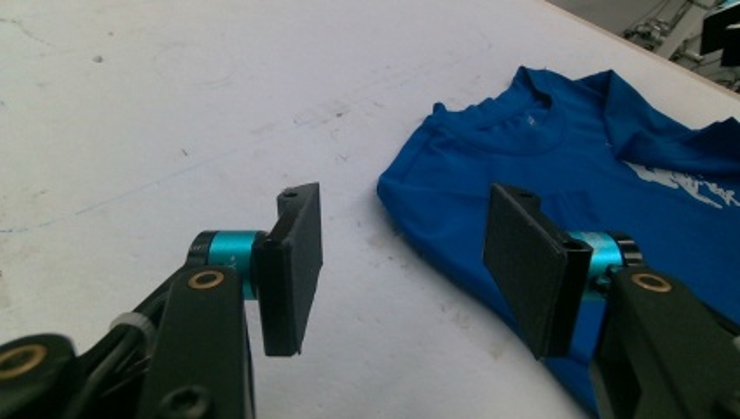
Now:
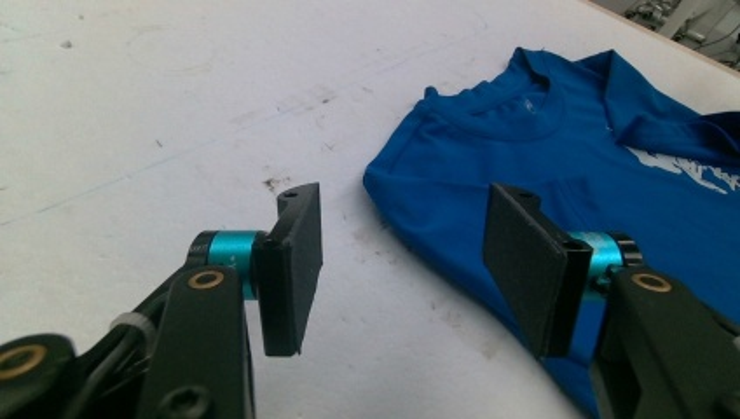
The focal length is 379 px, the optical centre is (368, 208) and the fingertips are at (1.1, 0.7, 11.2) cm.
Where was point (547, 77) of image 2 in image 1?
[549, 95]
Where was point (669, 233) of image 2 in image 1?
[667, 244]
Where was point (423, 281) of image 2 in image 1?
[433, 285]
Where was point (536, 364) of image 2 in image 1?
[540, 364]
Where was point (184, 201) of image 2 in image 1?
[209, 206]
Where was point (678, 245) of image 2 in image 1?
[675, 256]
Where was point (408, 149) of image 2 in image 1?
[418, 161]
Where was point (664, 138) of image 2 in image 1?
[660, 154]
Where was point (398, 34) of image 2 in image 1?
[407, 52]
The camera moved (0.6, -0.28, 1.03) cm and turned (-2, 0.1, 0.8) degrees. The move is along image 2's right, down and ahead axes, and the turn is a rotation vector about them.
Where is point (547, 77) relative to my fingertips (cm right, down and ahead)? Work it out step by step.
Match in image 1: (549, 95)
Lens distortion: small
With the camera's turn undone = (549, 95) rotated by (2, -0.1, -0.8) degrees = (549, 78)
Disparity in x = 549 − 547 = 2 px, too small to triangulate
Depth by eye ≈ 29.0 cm
Right of the camera = (x − centre x) × depth ÷ focal length = (547 − 368) × 29.0 ÷ 379 = 13.7 cm
Down from the camera = (y − centre y) × depth ÷ focal length = (77 − 208) × 29.0 ÷ 379 = -10.0 cm
From the fingertips = (right, down, depth) − fingertips = (13.7, -10.0, 29.0) − (1.1, 0.7, 11.2) = (12.6, -10.7, 17.8) cm
Between the fingers? no
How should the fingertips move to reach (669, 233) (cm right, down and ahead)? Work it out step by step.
Match in image 1: (667, 244)
Lens distortion: small
With the camera's turn undone = (667, 244) rotated by (2, -0.1, -0.8) degrees = (666, 226)
Disparity in y = 226 − 233 = -7 px, too small to triangulate
Depth by eye ≈ 21.0 cm
Right of the camera ≈ 16.9 cm
Down from the camera ≈ 1.4 cm
From the fingertips = (right, down, depth) − fingertips = (16.9, 1.4, 21.0) − (1.1, 0.7, 11.2) = (15.8, 0.7, 9.8) cm
Between the fingers? no
